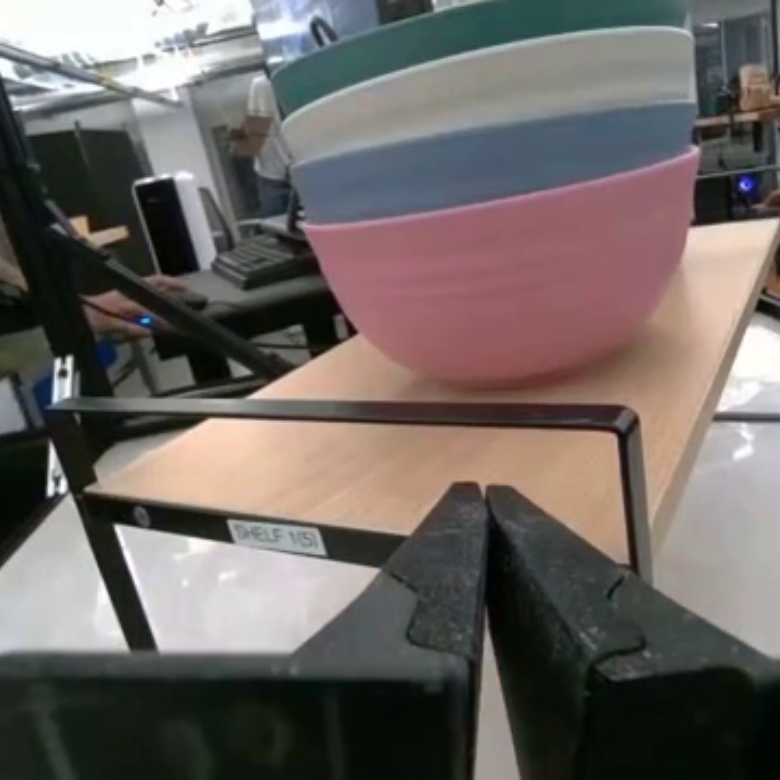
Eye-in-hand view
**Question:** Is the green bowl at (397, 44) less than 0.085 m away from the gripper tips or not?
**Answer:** no

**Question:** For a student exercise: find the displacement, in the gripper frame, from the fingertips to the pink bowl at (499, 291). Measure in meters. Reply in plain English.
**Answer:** 0.017 m to the right, 0.006 m up and 0.134 m forward.

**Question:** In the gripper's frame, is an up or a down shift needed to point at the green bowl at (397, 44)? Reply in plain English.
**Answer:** You'd move up.

